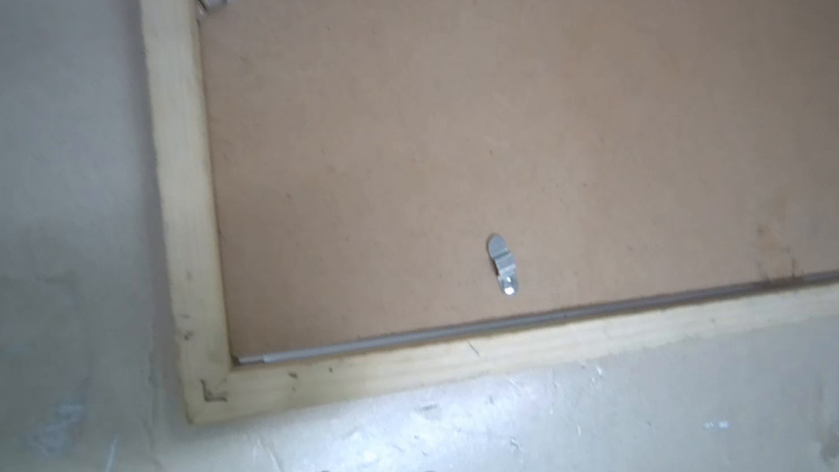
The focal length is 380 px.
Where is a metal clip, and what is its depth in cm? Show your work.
Pixel: (501, 254)
Edges: (494, 233), (513, 294)
Size in pixels = sqrt((513 - 494)^2 + (294 - 233)^2) = 64 px
True size ≈ 2.6 cm
Depth = focal length * true size / size in pixels = 380 * 2.6 / 64 = 15.4 cm
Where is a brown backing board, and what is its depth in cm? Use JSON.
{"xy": [678, 115], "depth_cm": 17.9}
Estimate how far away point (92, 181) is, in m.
0.132
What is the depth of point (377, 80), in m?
0.150
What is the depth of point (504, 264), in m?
0.162
